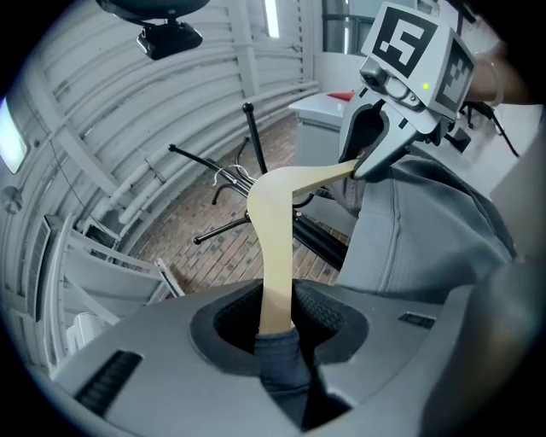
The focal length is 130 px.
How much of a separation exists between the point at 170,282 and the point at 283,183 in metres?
0.86

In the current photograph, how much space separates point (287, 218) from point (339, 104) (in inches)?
18.85

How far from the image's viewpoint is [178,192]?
107.3 cm

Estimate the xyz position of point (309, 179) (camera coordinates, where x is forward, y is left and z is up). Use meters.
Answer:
(0.132, -0.037, 0.040)

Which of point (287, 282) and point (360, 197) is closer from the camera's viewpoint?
point (287, 282)

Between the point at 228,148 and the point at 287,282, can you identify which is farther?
the point at 228,148

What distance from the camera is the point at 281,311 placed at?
7.5 cm

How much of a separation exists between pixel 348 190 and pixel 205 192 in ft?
3.64

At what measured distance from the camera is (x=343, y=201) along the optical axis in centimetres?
24.3

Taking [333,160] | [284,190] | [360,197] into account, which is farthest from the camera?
[333,160]

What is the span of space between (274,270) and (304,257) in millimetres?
647

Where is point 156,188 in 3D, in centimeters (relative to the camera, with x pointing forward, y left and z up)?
(81.5, 95.5, 23.6)

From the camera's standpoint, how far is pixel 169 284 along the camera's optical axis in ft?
1.84

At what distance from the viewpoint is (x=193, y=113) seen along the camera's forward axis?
103.8 centimetres

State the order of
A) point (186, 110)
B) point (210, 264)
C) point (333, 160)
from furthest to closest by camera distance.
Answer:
point (186, 110)
point (210, 264)
point (333, 160)

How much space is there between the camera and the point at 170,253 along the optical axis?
0.76m

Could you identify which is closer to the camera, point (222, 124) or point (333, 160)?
point (333, 160)

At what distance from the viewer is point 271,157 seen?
119.0 cm

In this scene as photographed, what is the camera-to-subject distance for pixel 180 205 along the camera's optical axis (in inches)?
38.97

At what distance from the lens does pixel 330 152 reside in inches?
14.86

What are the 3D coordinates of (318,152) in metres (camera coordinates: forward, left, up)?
(0.403, -0.152, 0.224)

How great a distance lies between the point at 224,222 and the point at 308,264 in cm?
60.3

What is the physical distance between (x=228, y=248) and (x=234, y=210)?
28.3cm
